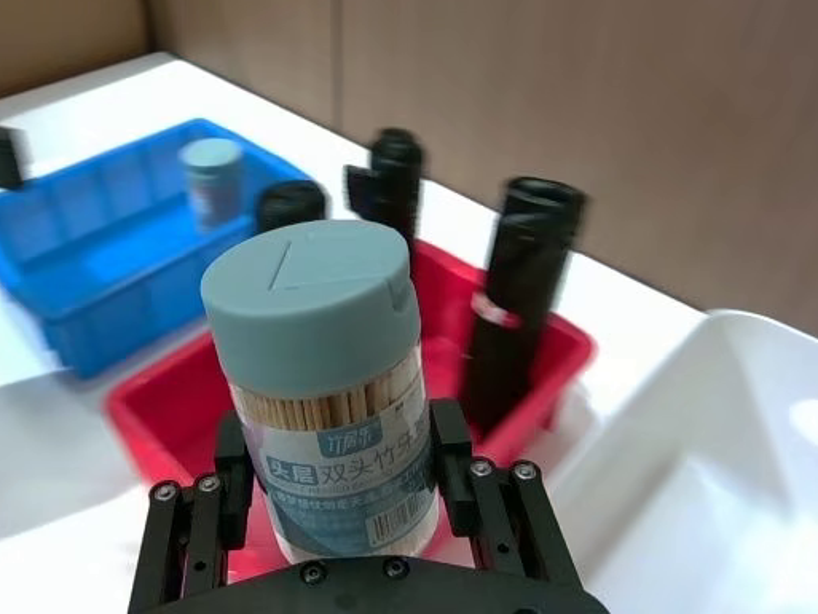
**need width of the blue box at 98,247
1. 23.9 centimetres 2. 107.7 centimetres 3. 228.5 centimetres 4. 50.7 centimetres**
1.

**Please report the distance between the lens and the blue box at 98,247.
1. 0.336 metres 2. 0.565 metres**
2.

